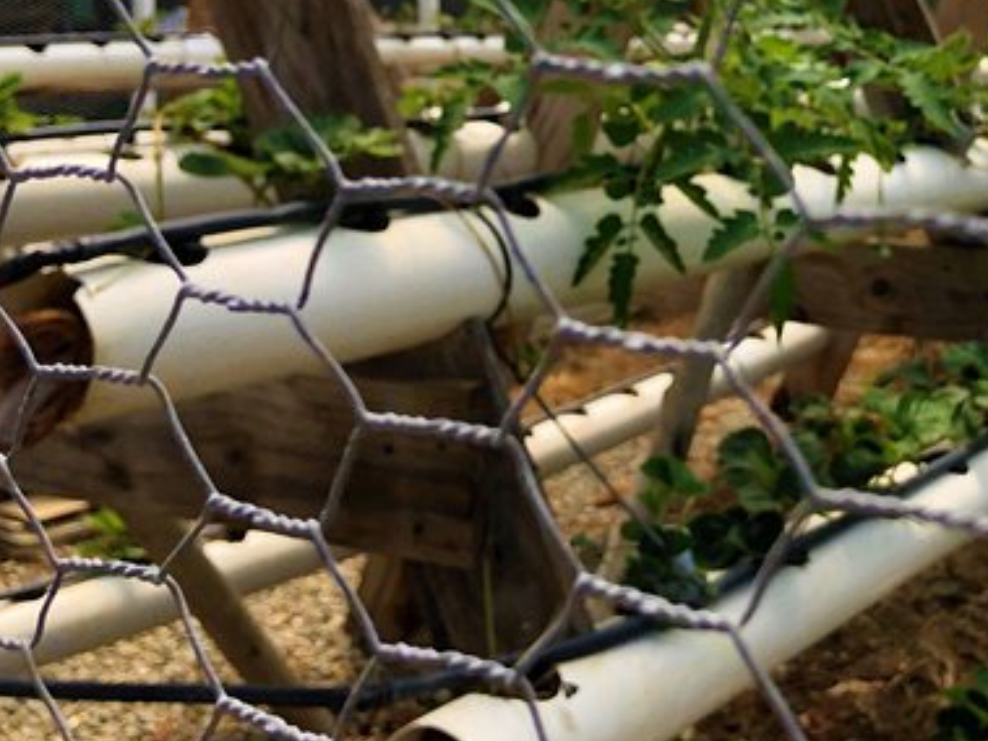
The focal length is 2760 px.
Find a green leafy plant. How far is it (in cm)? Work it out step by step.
Pixel: (272, 147)
Opposite edges: (160, 126), (397, 157)
Size in the image = sqrt((397 - 160)**2 + (157 - 126)**2) = 239 px
True size ~ 23.6 cm
Distance from the camera = focal length * true size / size in the image = 2760 * 23.6 / 239 = 272.5 cm
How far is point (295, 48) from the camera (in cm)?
278.0
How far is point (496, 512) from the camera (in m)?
2.698
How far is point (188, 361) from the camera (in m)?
2.465
